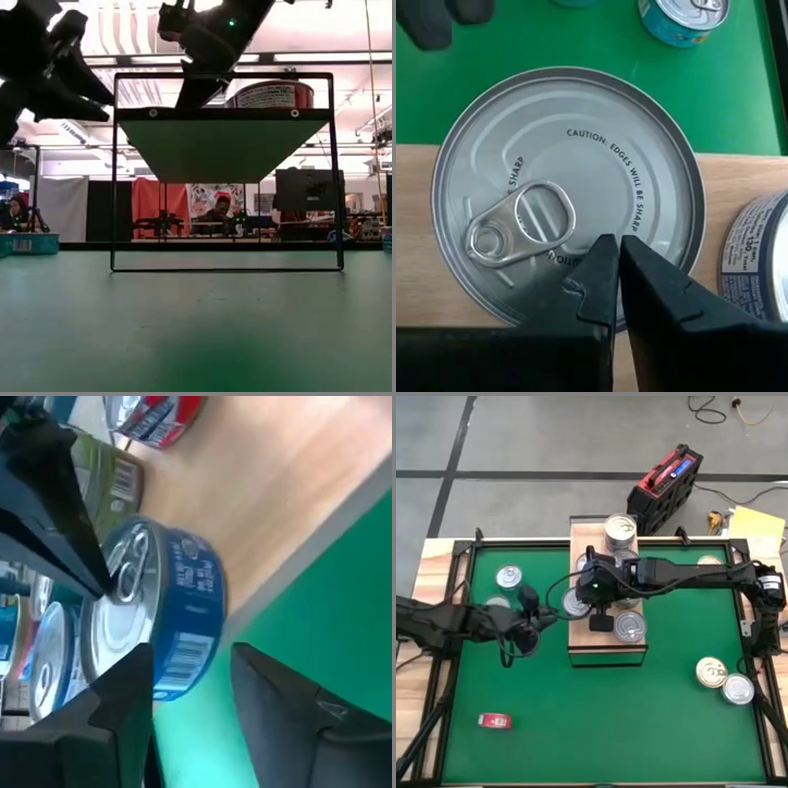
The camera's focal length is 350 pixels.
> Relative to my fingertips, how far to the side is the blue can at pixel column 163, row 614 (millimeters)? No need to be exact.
Maybe 9 mm left.
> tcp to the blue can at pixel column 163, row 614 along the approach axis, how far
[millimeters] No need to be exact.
The blue can at pixel column 163, row 614: 31 mm.
